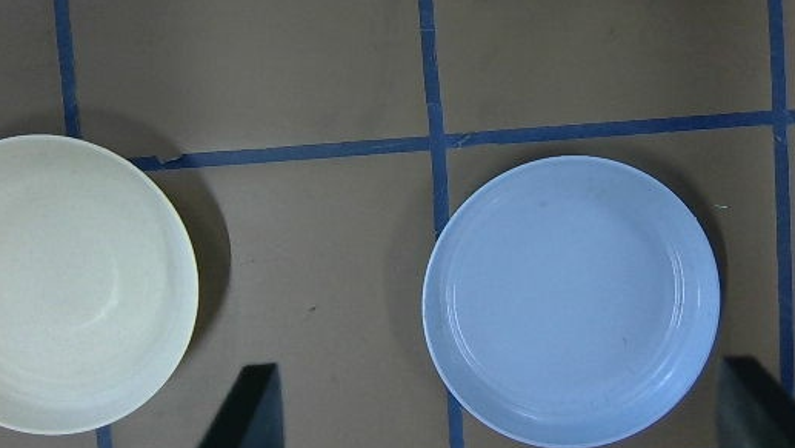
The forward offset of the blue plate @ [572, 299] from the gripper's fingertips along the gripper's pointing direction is 33.0 centimetres.
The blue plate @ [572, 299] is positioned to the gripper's right.
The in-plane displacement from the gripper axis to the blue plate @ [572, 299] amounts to 7.9 centimetres right and 10.5 centimetres down.
